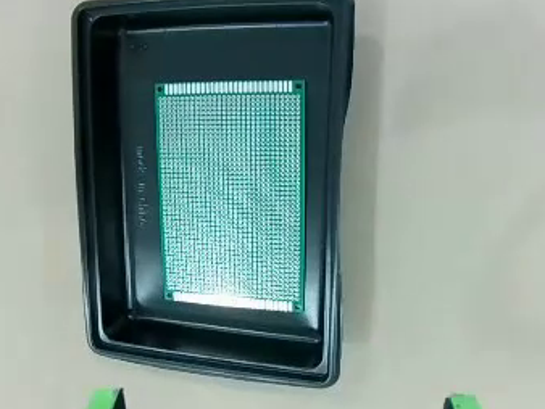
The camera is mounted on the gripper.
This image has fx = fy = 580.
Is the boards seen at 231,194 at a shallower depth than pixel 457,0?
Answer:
No
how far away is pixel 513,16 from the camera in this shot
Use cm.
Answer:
The depth is 24.5 cm.
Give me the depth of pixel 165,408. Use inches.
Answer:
That's 13.2 in.
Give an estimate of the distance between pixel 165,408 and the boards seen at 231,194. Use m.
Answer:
It's about 0.144 m.
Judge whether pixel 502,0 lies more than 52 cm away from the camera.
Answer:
No
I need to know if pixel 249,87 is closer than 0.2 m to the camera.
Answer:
No
